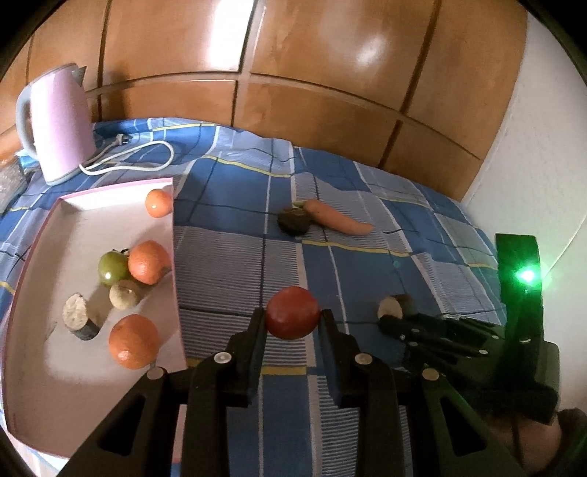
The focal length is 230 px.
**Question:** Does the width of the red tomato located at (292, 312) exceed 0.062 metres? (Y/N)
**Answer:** N

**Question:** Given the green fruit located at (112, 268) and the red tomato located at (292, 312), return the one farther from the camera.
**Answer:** green fruit

